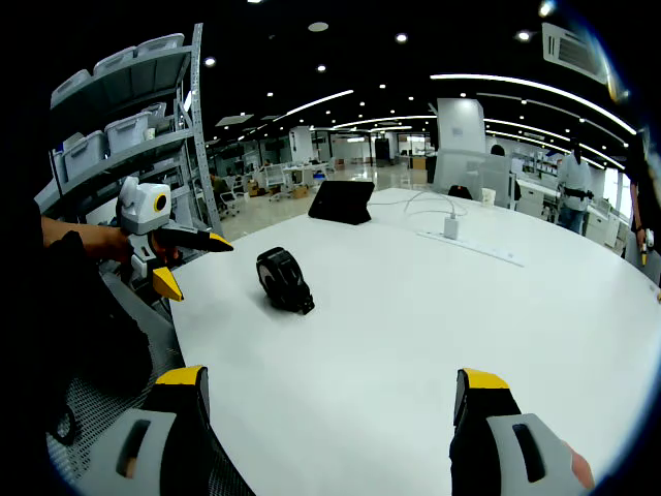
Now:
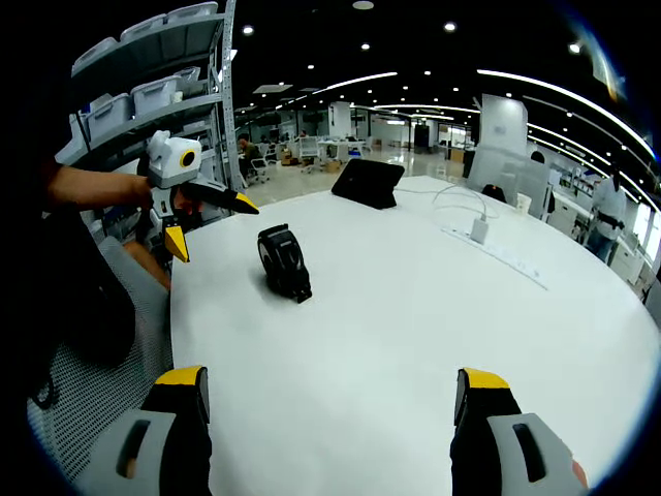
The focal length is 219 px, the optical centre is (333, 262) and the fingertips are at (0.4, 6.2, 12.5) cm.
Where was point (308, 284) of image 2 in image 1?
[309, 297]
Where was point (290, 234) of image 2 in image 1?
[288, 253]
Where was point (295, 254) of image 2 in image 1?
[296, 270]
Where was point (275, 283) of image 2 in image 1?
[278, 300]
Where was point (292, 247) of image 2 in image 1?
[292, 264]
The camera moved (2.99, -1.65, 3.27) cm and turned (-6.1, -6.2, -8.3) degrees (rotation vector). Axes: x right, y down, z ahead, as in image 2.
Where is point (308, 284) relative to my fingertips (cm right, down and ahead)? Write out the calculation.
Same point in image 1: (309, 297)
Lens distortion: small
Corrected for the turn = (309, 297) rotated by (6.1, 6.2, 8.3) degrees = (330, 271)
Disparity in x = 330 - 308 = 22 px
Pixels from centre = 330 - 333 = -3 px
Depth = (focal length · move right - pixels from centre · move ahead) / disparity = (219 · 2.99 - (-3) · 3.27) / 22 = (654.81 - (-9.81)) / 22 = 664.62 / 22 = 30.2 cm
Right of the camera = (x - centre x) · depth / focal length = (308 - 333) · 30.2 / 219 = -3.4 cm
Down from the camera = (y - centre y) · depth / focal length = (284 - 262) · 30.2 / 219 = 3.0 cm
Offset = (right, down, depth) - fingertips = (-3.4, 3.0, 30.2) - (0.4, 6.2, 12.5) = (-3.8, -3.2, 17.7) cm
Between the fingers? no
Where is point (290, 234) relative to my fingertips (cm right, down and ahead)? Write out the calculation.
Same point in image 1: (288, 253)
Lens distortion: small
Corrected for the turn = (288, 253) rotated by (6.1, 6.2, 8.3) degrees = (315, 225)
Disparity in x = 315 - 290 = 25 px
Pixels from centre = 315 - 333 = -18 px
Depth = (focal length · move right - pixels from centre · move ahead) / disparity = (219 · 2.99 - (-18) · 3.27) / 25 = (654.81 - (-58.86)) / 25 = 713.67 / 25 = 28.5 cm
Right of the camera = (x - centre x) · depth / focal length = (290 - 333) · 28.5 / 219 = -5.6 cm
Down from the camera = (y - centre y) · depth / focal length = (234 - 262) · 28.5 / 219 = -3.6 cm
Offset = (right, down, depth) - fingertips = (-5.6, -3.6, 28.5) - (0.4, 6.2, 12.5) = (-6.0, -9.8, 16.0) cm
Between the fingers? no
